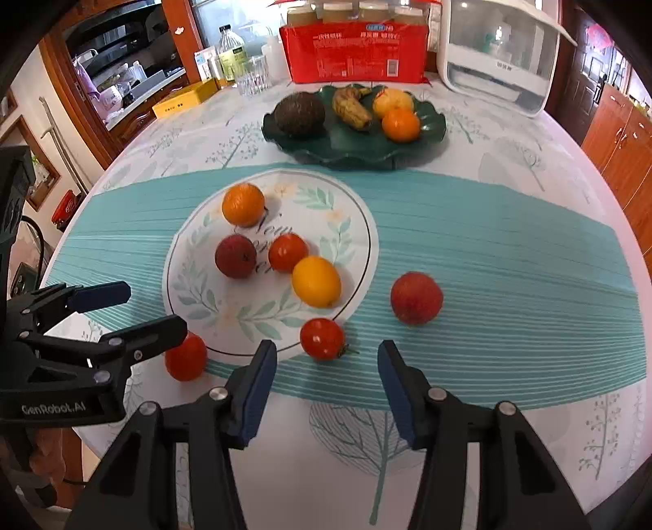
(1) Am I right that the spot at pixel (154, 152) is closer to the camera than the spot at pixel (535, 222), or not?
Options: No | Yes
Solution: No
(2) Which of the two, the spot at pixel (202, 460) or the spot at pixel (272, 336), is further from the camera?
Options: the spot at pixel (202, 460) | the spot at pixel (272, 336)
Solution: the spot at pixel (272, 336)
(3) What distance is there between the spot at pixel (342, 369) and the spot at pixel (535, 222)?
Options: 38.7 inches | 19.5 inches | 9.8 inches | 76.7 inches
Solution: 9.8 inches
